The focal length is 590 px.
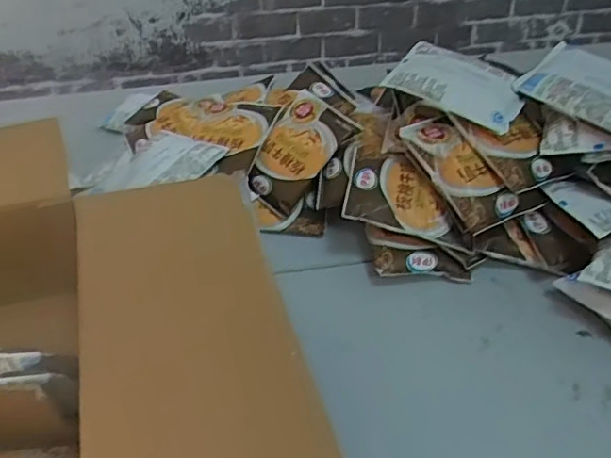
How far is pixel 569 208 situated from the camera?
56.1 centimetres

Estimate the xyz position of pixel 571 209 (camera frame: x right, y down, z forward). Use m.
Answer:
(0.255, -0.018, 0.560)

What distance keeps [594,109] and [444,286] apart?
219mm

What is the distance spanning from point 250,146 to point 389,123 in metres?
0.161

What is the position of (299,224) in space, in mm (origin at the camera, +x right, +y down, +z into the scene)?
(-7, -5, 637)

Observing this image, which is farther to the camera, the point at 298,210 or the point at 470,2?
the point at 470,2

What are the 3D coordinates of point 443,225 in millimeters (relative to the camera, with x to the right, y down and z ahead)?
(136, -3, 577)

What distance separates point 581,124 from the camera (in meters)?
0.564

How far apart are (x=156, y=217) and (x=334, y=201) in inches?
8.32

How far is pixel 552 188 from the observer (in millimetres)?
600

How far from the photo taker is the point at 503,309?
1.789ft

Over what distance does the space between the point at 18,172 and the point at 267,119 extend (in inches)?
10.68

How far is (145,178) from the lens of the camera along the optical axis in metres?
0.602

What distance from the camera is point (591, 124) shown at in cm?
55.5

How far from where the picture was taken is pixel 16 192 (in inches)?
20.69

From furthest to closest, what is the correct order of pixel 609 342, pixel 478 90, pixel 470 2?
pixel 470 2, pixel 478 90, pixel 609 342

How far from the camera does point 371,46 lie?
1188mm

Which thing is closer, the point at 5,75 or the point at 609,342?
the point at 609,342

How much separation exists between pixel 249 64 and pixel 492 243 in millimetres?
716

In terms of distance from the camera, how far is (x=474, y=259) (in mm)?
581

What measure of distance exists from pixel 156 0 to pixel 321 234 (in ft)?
2.039

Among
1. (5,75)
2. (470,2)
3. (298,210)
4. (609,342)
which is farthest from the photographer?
(470,2)
